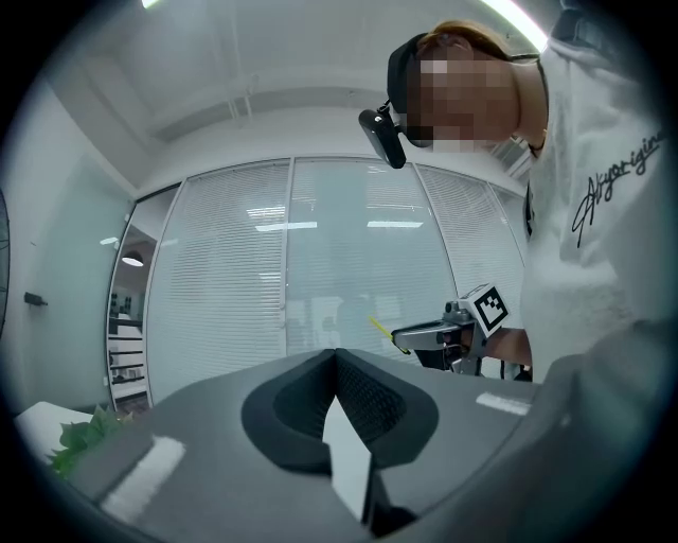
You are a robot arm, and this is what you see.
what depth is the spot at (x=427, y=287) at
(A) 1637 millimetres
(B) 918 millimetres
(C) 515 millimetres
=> (B) 918 millimetres
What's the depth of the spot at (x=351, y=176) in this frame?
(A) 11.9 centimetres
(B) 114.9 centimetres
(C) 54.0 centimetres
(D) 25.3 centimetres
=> (B) 114.9 centimetres
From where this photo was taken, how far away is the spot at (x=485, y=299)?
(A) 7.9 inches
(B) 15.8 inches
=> (A) 7.9 inches
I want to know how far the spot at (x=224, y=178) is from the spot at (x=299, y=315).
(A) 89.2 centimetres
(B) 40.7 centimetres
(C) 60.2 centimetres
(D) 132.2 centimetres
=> (D) 132.2 centimetres
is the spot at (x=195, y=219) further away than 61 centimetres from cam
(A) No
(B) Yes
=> (B) Yes
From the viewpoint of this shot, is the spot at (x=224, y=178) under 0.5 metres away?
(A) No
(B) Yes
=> (A) No
